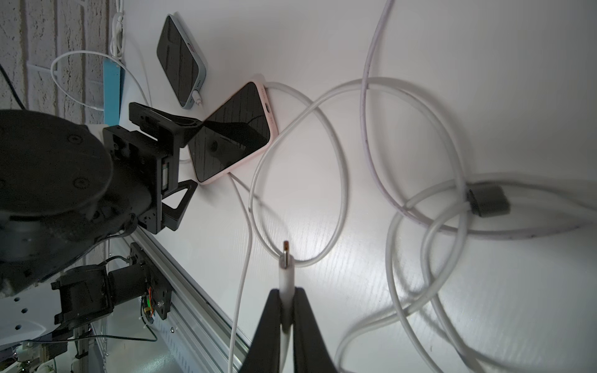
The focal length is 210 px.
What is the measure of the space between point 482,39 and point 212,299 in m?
0.400

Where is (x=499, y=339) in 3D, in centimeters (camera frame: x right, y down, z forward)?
(12.9, 8.9, 12.8)

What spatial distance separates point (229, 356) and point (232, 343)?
1.6 cm

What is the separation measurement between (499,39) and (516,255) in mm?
119

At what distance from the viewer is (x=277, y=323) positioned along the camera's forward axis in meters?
0.068

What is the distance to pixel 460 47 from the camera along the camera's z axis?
136 millimetres

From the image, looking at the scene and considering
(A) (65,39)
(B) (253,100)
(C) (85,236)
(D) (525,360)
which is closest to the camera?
(D) (525,360)

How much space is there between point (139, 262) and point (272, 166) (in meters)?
0.411

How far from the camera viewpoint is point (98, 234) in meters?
0.171

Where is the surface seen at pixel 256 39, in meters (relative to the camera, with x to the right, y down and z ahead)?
(-0.039, -0.159, 0.248)

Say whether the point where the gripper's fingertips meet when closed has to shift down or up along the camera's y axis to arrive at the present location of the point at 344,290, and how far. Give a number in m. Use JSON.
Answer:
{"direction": "down", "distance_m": 0.040}

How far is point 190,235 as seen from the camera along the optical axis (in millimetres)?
357

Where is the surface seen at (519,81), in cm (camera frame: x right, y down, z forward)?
(13.3, -5.4, 12.0)

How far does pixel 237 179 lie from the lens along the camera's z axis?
0.910ft

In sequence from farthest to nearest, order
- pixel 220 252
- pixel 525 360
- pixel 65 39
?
1. pixel 65 39
2. pixel 220 252
3. pixel 525 360

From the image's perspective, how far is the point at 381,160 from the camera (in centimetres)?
16.7

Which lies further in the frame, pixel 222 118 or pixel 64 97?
pixel 64 97

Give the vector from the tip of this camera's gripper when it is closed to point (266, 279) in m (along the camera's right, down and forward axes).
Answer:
(-0.028, 0.057, 0.154)

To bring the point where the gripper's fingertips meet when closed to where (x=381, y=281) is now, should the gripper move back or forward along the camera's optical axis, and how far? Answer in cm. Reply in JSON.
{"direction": "forward", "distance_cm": 7.5}

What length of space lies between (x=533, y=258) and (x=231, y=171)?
27.7 cm

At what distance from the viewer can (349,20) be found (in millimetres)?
180

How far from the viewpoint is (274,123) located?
23.0 centimetres

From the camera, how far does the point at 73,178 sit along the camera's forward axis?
11.7 cm

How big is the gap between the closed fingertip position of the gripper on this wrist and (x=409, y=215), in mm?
109

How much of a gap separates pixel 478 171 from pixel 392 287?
0.311 feet

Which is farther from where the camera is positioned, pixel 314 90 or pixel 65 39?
pixel 65 39

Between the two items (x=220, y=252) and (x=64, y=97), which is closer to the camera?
(x=220, y=252)
